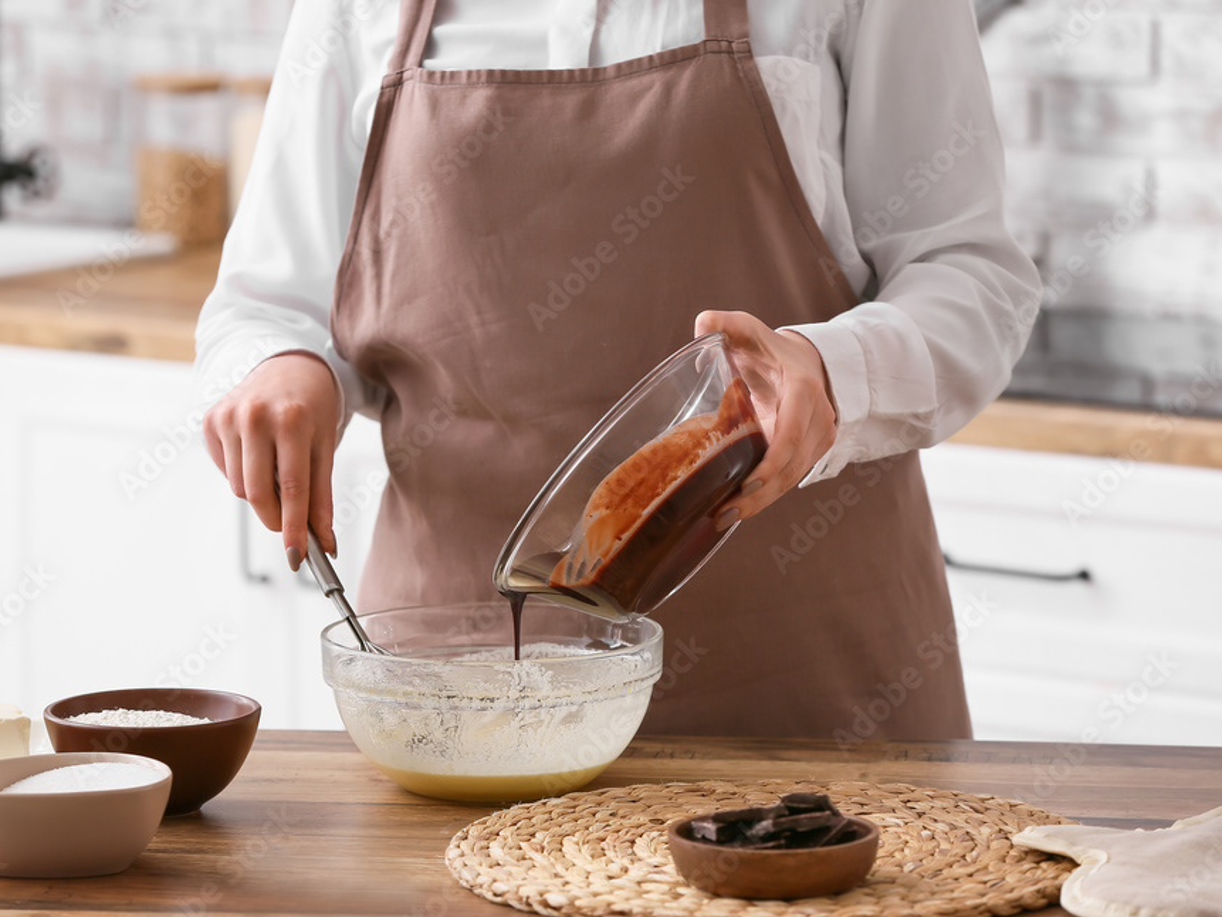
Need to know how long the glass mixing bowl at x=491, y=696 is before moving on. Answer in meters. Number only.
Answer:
0.20
